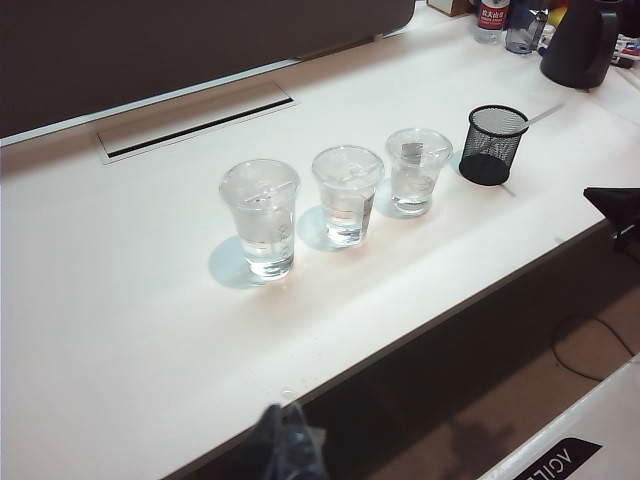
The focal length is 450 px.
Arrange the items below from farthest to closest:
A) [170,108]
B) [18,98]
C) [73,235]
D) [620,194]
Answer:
[170,108], [18,98], [73,235], [620,194]

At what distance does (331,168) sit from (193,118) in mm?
424

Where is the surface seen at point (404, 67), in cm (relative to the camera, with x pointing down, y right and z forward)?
(-40.1, 17.5, 105.0)

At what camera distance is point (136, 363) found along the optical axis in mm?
541

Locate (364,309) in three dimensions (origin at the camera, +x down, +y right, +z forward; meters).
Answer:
(0.090, 0.047, 0.594)

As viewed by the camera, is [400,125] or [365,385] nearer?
[400,125]

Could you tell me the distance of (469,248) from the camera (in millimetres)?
666

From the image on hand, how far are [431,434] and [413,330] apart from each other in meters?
0.921

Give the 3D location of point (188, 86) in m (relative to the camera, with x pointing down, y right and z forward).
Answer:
(-0.323, -0.292, 0.951)

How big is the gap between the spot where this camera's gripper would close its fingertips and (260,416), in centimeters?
43.7

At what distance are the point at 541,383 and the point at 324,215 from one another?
117.5 centimetres

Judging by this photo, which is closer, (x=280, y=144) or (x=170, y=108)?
(x=280, y=144)

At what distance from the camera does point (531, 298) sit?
1.696 meters

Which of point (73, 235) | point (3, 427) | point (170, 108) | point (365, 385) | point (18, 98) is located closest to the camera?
point (3, 427)

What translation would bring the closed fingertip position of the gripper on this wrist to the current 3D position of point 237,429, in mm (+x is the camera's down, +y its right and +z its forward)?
(164, -88, 394)

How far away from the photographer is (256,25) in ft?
3.068

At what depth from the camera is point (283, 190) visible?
538 mm

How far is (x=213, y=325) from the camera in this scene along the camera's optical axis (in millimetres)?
576

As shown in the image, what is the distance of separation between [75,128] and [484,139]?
29.43 inches

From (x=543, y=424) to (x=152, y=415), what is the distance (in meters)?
1.263

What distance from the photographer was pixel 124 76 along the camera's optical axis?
0.862 metres

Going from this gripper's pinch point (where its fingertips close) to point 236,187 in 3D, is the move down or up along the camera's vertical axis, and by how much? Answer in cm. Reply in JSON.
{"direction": "up", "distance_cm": 10.1}

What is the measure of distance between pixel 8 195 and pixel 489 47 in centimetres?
107.1

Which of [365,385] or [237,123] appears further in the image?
[365,385]

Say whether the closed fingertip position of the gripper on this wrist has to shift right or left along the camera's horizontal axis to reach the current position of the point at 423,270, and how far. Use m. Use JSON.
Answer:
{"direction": "right", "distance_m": 0.143}

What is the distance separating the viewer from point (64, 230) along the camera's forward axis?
69.1 centimetres

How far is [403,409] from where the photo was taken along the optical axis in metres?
1.399
